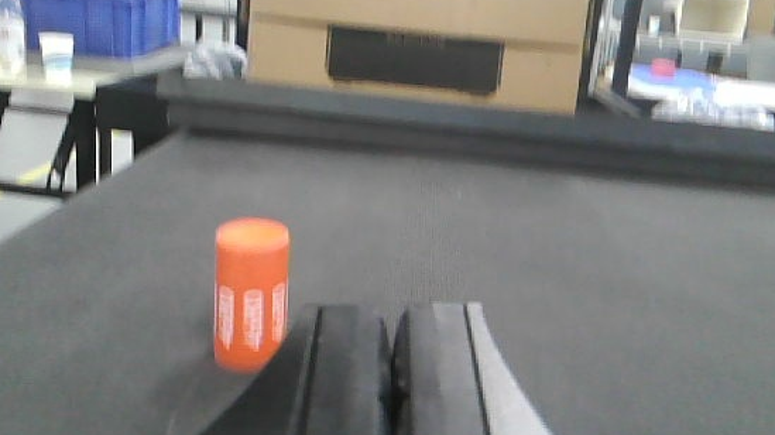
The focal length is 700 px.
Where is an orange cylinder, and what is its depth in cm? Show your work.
Pixel: (251, 291)
Endpoints: (250, 372), (253, 218)
Apparent size = √((253 − 250)² + (372 − 218)²) = 154 px
Actual size ≈ 9.3 cm
Depth = focal length × actual size / apparent size = 700 × 9.3 / 154 = 42.3 cm
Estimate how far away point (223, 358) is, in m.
0.421
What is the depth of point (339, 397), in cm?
8.8
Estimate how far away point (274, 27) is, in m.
0.932
